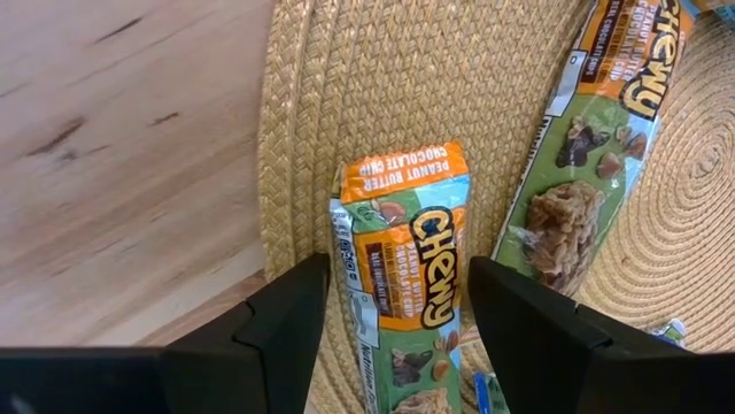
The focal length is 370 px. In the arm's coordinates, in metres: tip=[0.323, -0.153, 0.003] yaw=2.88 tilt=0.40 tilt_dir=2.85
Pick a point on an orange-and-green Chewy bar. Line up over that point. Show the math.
Orange-and-green Chewy bar: at (411, 301)
Spot straight below the gripper: (404, 274)
Offset right in the picture ≈ -0.002 m
Offset up in the picture ≈ -0.003 m
Picture right, in the arm's axes = (cos(yaw), sin(yaw)) = (cos(2.88), sin(2.88)) = (-0.966, 0.259)
Picture up, in the arm's axes = (-sin(yaw), cos(yaw)) = (-0.259, -0.966)
Move = offset right · picture right + offset up · picture up = -0.002 · (-0.966, 0.259) + (-0.003) · (-0.259, -0.966) = (0.003, 0.002) m
New position = tip + move = (0.323, -0.153) + (0.003, 0.002) = (0.326, -0.151) m
Distance to move = √(0.003² + 0.002²) = 0.004 m
Lined up to begin with (within 0.02 m)? 0.004 < 0.02, so yes
